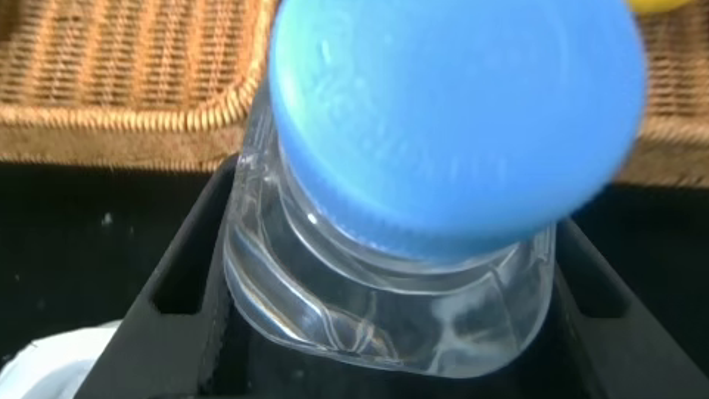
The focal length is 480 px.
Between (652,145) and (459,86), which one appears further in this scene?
(652,145)

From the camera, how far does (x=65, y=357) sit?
0.190 meters

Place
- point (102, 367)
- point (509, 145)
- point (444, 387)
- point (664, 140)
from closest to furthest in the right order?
point (509, 145), point (102, 367), point (664, 140), point (444, 387)

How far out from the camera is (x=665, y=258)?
0.759ft

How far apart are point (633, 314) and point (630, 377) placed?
15 mm

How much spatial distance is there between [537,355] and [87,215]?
224 mm

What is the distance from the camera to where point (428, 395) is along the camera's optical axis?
219mm

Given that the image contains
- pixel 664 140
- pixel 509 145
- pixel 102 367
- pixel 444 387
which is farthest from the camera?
pixel 444 387

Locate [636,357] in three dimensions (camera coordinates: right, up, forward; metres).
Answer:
(0.049, -0.028, 0.086)

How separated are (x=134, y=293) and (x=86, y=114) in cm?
9.4

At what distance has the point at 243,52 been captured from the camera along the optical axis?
9.76 inches

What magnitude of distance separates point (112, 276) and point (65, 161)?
66 millimetres

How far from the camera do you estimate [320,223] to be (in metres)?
0.077

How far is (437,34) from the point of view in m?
0.060

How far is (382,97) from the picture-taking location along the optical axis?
0.193 ft

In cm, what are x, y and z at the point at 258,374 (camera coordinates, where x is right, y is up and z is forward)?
(-4.4, -8.1, 22.2)

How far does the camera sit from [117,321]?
20.6 cm

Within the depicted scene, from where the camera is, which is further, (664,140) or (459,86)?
(664,140)

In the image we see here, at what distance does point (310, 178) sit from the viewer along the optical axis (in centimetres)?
6.2

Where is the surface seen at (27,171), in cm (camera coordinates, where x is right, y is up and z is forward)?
(-17.3, 1.5, 24.4)

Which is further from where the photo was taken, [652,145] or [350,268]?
[652,145]

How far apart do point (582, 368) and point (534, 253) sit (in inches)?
0.83

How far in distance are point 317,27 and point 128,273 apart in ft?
0.689
